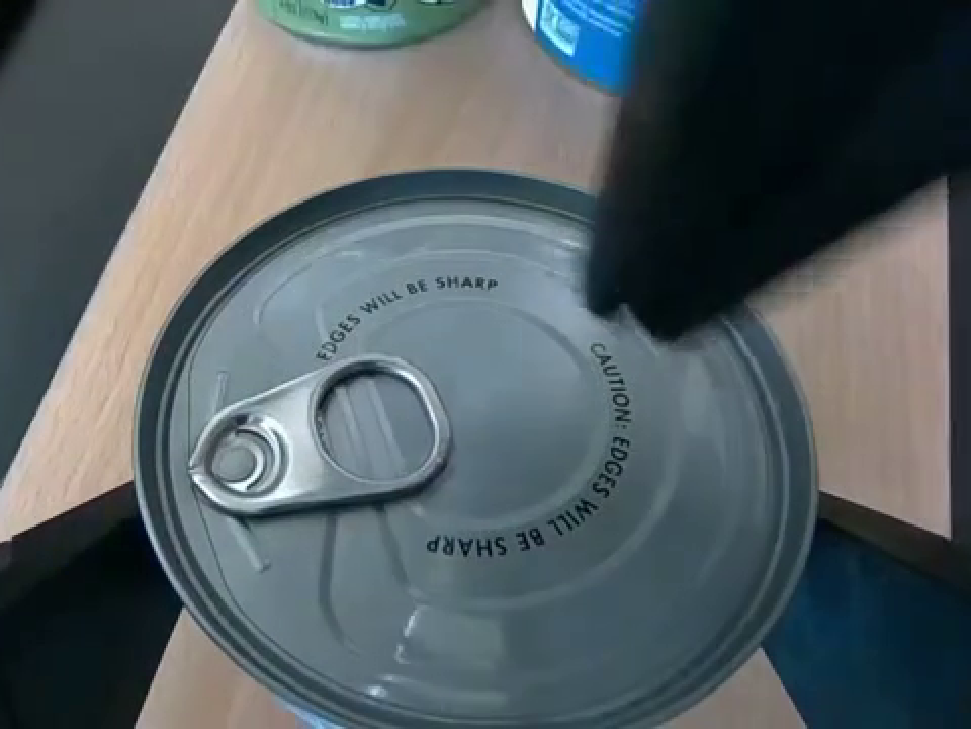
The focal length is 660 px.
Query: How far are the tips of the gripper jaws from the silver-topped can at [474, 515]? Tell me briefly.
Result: Right now, the silver-topped can at [474, 515] is 29 mm from the gripper tips.
